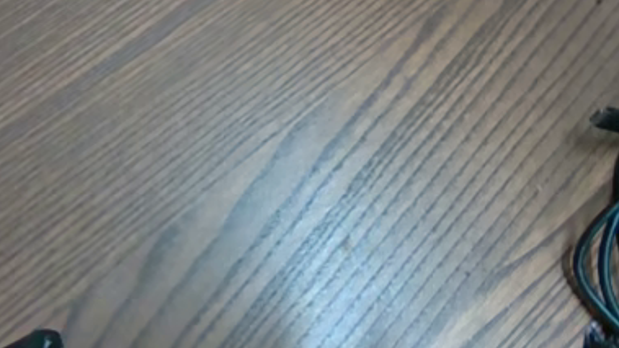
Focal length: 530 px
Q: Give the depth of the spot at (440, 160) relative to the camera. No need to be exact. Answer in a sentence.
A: From the lens, the spot at (440, 160) is about 27 centimeters away.
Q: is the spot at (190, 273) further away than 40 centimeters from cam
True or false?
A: False
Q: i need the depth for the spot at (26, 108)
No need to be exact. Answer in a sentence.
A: Seen from the camera, the spot at (26, 108) lies at a depth of 27 centimeters.
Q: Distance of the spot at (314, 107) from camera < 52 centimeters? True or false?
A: True
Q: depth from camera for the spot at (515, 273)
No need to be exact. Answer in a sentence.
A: In this image, the depth of the spot at (515, 273) is roughly 25 centimeters.
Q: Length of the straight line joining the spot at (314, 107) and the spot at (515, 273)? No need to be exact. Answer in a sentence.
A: A string stretched from the spot at (314, 107) to the spot at (515, 273) would measure 13 centimeters.
